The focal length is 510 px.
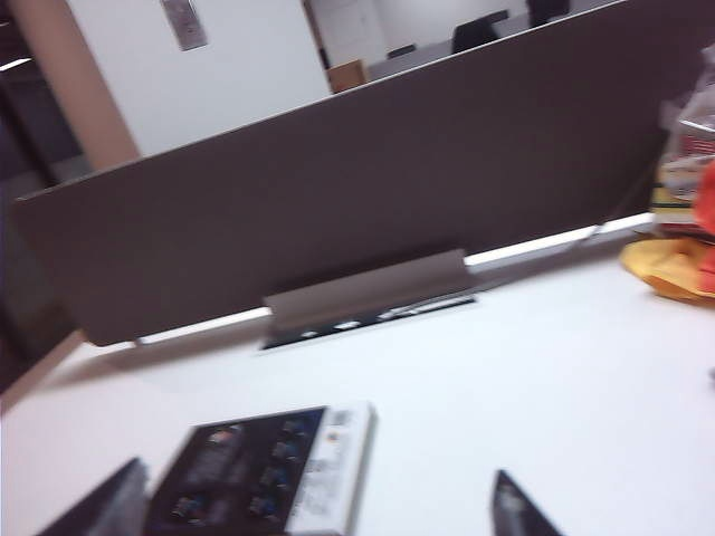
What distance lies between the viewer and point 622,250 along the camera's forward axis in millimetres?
786

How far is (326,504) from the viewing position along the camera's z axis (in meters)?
0.471

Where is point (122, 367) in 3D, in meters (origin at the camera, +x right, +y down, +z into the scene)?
(-0.458, 0.193, 0.969)

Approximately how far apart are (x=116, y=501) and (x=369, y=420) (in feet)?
1.692

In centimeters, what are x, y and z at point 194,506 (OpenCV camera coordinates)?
(-17.4, 24.7, 52.5)

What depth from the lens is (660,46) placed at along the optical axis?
708 mm

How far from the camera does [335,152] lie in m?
0.810

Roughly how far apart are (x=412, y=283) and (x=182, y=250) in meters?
0.418

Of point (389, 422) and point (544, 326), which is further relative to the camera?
point (544, 326)

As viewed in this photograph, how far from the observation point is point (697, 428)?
0.450 m

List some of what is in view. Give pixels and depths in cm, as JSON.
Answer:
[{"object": "grey partition", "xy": [336, 201], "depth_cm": 84.6}, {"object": "orange-yellow bag", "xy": [676, 262], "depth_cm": 67.0}]

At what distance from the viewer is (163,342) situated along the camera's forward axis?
3.363 ft

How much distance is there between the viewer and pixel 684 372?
20.29 inches

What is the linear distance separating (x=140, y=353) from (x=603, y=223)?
88.5 cm

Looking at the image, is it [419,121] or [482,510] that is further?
[419,121]

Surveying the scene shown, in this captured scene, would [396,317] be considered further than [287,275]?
No

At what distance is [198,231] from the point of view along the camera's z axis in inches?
35.38
